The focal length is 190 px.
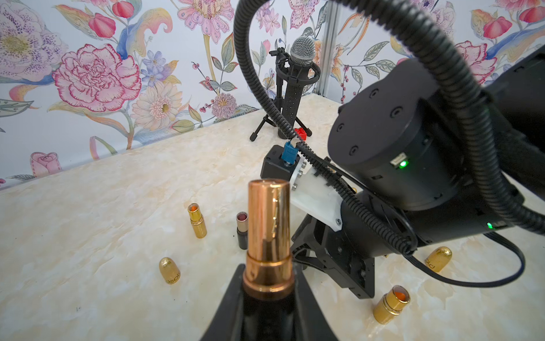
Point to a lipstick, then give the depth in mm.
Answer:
[269,233], 69 mm

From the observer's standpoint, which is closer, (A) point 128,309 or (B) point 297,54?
(A) point 128,309

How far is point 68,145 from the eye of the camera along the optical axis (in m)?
0.441

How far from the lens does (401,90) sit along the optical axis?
3.60 inches

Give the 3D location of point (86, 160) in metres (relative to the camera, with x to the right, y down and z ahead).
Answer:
(-0.466, -0.024, 0.478)

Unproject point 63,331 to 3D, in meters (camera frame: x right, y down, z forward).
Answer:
(-0.237, 0.171, 0.221)

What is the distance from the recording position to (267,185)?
2.63 inches

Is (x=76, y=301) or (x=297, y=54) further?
(x=297, y=54)

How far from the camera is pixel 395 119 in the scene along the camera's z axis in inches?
3.43

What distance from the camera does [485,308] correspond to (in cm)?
25.2

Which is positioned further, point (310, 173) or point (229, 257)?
point (229, 257)

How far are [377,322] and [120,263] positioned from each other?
34.8 centimetres

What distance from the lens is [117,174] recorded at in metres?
0.418

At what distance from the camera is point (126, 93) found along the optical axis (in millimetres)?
463

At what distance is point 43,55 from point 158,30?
21.6 cm

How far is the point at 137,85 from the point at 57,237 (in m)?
0.339

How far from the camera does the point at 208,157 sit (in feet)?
1.554

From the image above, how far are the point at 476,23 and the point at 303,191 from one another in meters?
0.669
